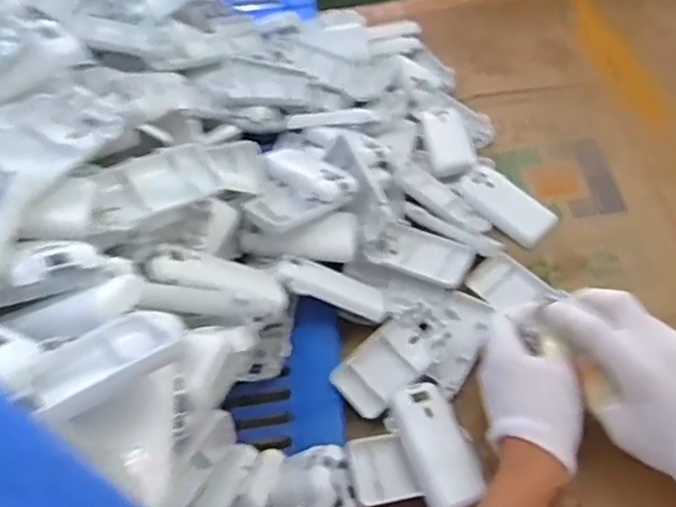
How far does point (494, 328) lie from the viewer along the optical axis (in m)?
0.458

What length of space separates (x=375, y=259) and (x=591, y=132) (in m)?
0.269

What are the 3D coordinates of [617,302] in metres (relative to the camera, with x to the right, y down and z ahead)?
(0.190, 0.033, 0.402)

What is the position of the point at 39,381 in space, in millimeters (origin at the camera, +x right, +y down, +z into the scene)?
(-120, 53, 281)

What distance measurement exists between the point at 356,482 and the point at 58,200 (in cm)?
25.6

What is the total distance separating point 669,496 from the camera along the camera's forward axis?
401 millimetres

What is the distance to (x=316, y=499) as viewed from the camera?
380mm

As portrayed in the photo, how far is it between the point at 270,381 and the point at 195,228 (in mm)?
130

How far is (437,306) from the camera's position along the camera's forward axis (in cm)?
52.1

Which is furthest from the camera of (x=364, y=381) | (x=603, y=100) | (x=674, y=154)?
(x=603, y=100)

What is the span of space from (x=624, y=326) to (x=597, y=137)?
0.282 m

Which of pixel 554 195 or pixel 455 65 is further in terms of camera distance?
pixel 455 65

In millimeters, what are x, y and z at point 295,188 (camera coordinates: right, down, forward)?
(-32, -54, 533)

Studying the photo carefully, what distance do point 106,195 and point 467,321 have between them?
281 mm

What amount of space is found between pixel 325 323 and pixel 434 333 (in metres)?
0.087

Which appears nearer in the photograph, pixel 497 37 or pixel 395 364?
pixel 395 364

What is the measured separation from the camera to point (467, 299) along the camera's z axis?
519 mm

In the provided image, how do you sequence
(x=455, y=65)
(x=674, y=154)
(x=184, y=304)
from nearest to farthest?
(x=184, y=304), (x=674, y=154), (x=455, y=65)

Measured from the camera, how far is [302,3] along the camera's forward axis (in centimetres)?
72.5

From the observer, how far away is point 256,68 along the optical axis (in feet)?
2.136

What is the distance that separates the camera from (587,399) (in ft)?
1.331

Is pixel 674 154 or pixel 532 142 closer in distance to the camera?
pixel 674 154

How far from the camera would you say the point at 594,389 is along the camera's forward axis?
402mm
